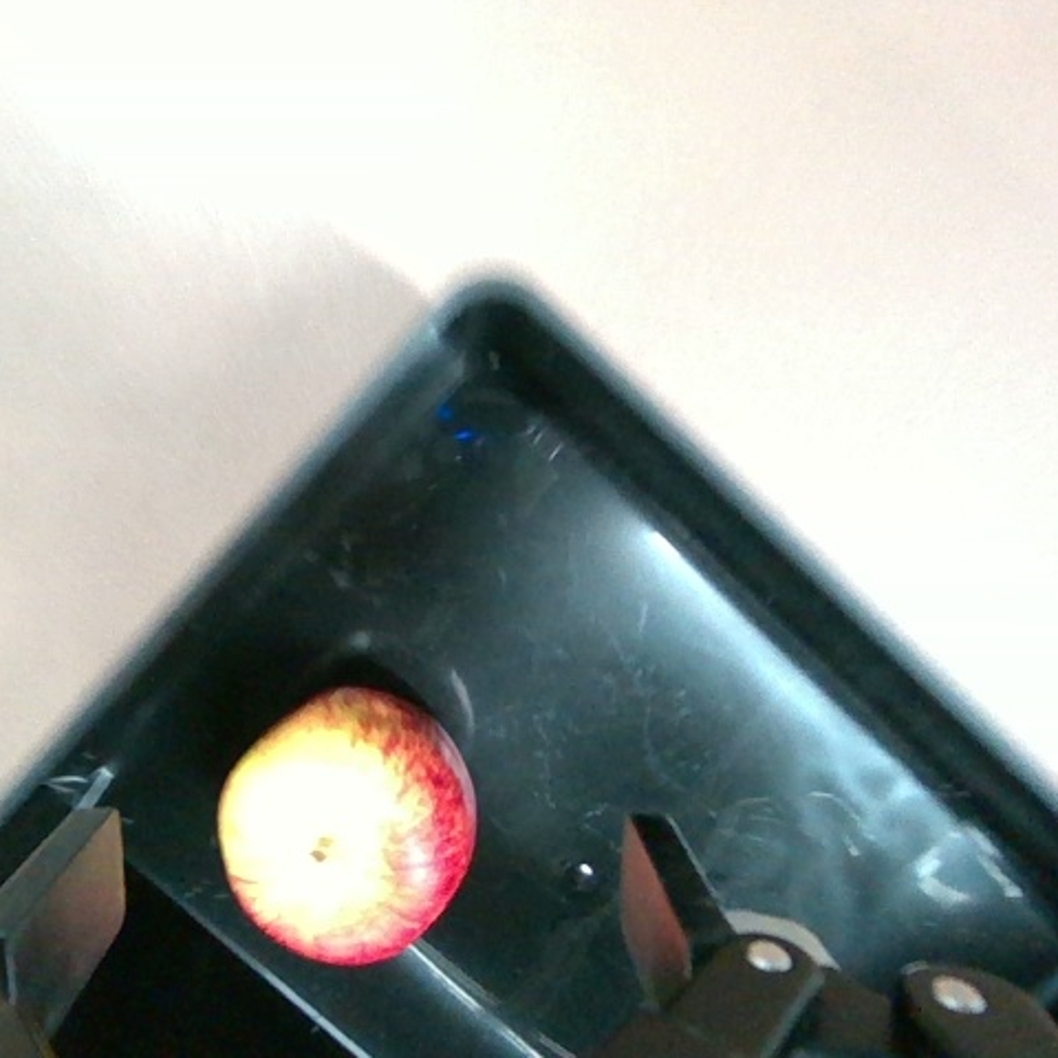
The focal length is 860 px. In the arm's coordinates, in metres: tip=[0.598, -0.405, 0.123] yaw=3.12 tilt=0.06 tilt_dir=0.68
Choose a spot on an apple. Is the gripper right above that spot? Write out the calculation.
Apple: pixel (344, 823)
Going straight down, the gripper lands at: (403, 720)
Offset right in the image ≈ -0.015 m
Offset up in the image ≈ -0.020 m
Image right, in the arm's axes = (cos(yaw), sin(yaw)) = (cos(3.12), sin(3.12)) = (-1.000, 0.022)
Image up, in the arm's axes = (-sin(yaw), cos(yaw)) = (-0.022, -1.000)
Move = offset right × image right + offset up × image up = -0.015 × (-1.000, 0.022) + (-0.020) × (-0.022, -1.000) = (0.015, 0.020) m
New position = tip + move = (0.598, -0.405) + (0.015, 0.020) = (0.613, -0.385) m
Length of the move = √(0.015² + 0.020²) = 0.025 m
Lined up (within 0.02 m)? 0.025 ≥ 0.02, so no
